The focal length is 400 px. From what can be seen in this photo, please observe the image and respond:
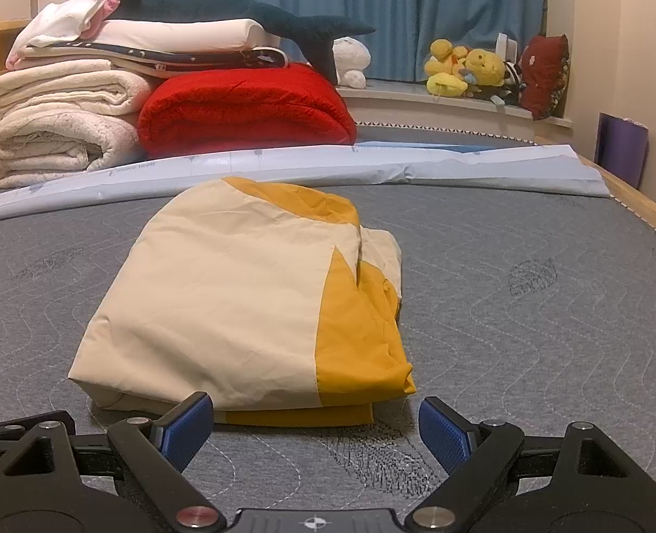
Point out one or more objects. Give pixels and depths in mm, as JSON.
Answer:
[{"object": "plush shark", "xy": [235, 11], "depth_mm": 1017}, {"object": "red quilt", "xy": [245, 113], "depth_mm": 951}, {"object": "pale blue sheet strip", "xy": [321, 167], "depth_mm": 903}, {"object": "grey quilted mattress", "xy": [562, 311], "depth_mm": 483}]

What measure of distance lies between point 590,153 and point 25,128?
2061mm

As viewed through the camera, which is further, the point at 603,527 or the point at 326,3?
the point at 326,3

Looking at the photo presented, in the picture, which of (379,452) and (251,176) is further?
(251,176)

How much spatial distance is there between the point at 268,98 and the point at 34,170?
77.5 centimetres

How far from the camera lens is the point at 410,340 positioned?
0.43m

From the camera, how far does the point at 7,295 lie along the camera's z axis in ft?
1.63

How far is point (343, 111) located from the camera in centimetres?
101.7

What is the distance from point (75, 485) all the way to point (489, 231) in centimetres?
73.7

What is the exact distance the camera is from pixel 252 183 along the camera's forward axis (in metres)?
0.56

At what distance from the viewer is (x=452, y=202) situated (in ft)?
2.70

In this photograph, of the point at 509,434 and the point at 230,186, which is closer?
the point at 509,434

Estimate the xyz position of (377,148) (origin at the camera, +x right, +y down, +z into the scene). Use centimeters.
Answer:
(13.1, -31.2, 102.0)

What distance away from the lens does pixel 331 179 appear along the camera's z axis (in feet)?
2.92

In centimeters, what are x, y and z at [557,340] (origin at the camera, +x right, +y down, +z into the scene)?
(28.4, 8.5, 43.1)

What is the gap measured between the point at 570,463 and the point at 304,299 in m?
0.32

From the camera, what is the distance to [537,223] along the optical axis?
75.7 cm

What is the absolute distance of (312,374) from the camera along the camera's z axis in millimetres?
300
